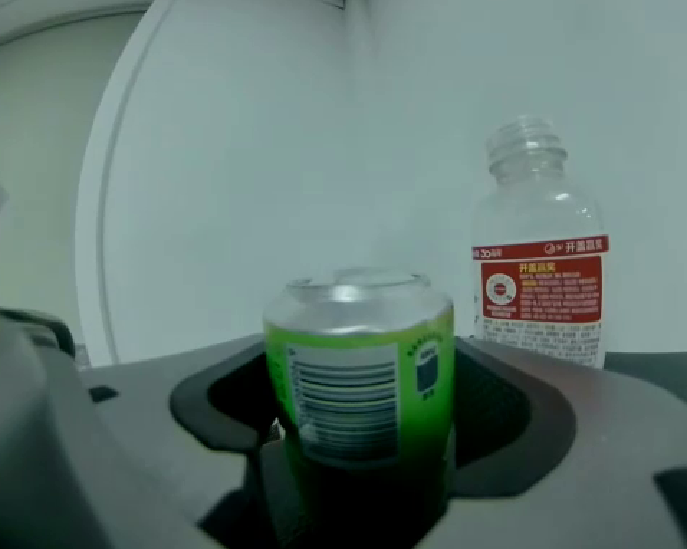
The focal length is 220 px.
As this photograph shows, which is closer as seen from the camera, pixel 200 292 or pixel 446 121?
pixel 446 121

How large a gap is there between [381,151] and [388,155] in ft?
0.16

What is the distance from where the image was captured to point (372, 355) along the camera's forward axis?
0.176ft

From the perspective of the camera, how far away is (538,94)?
25.4 centimetres

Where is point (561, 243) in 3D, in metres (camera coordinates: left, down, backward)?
(-0.080, -0.008, -0.057)

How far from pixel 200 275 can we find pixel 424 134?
2.744 feet

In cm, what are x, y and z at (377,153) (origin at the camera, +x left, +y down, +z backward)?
(-12.8, -47.7, -75.6)

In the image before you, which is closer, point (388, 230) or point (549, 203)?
point (549, 203)

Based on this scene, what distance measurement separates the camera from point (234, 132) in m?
0.62

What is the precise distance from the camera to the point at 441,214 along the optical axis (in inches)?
22.46

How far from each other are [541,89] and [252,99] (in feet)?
3.01

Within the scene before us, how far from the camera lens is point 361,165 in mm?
828

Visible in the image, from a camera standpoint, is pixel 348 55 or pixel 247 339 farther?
pixel 348 55

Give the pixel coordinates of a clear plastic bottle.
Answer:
(538, 253)

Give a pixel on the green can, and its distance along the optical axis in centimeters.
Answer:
[357,370], 5.6 centimeters

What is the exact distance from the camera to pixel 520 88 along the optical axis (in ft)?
0.92

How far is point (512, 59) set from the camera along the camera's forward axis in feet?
0.86

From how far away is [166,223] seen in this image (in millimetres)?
573

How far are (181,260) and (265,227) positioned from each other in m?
0.29
